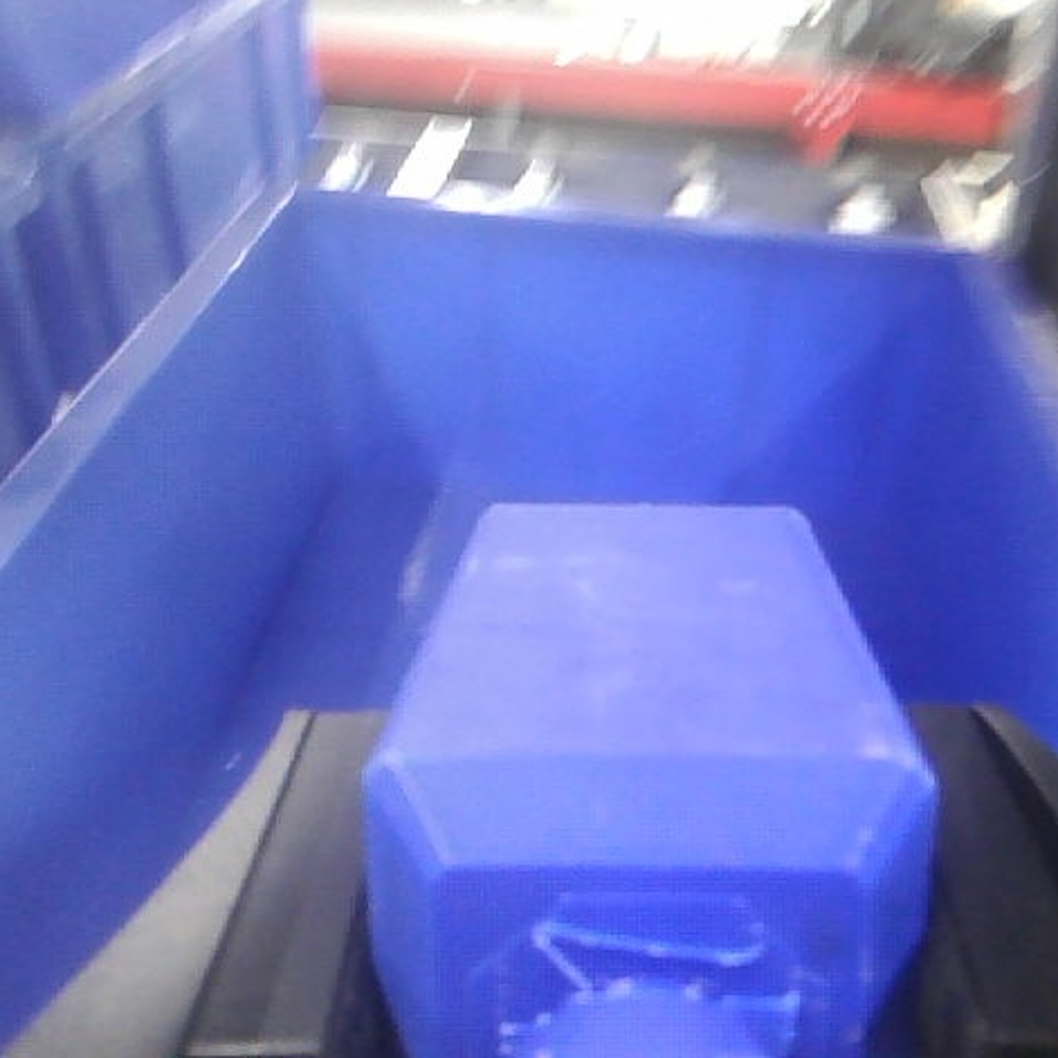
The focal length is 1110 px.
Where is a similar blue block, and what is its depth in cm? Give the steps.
Pixel: (654, 794)
Edges: (367, 781), (931, 781)
Size in the image = 931 - 367 = 564 px
Real size ≈ 3.9 cm
Depth = focal length · real size / size in the image = 1110 · 3.9 / 564 = 7.7 cm
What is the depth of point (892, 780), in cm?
7.7
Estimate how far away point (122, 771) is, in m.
0.387
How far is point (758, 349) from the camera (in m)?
0.561
